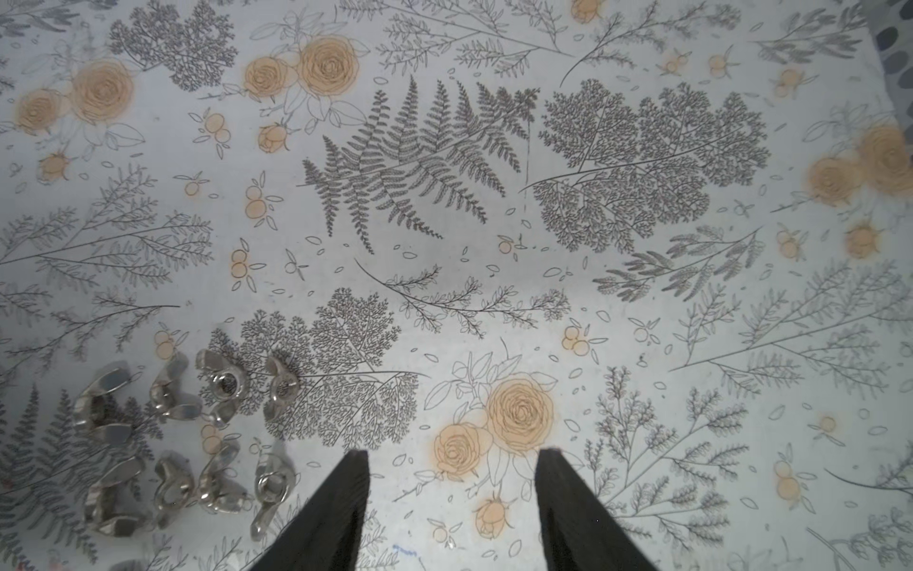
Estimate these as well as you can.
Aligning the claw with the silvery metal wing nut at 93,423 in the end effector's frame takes 195 millimetres left and 51 millimetres down.
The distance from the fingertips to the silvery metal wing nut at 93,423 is 210 millimetres.
